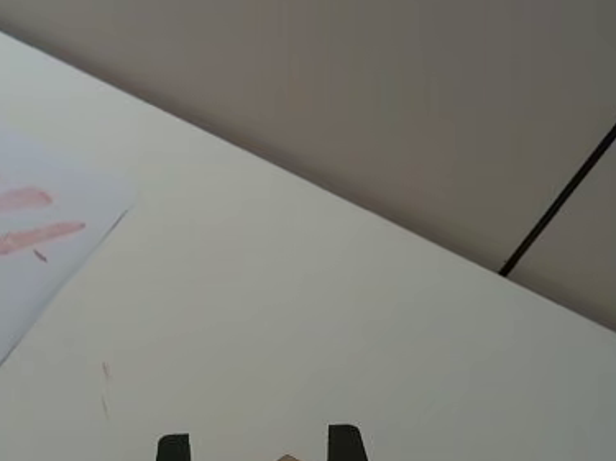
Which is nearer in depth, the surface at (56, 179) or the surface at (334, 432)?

the surface at (334, 432)

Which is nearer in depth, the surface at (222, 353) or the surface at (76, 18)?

the surface at (222, 353)

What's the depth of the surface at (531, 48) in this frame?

29.4 cm

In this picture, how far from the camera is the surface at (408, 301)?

30.9 cm

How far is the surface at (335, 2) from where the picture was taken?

30.6 cm

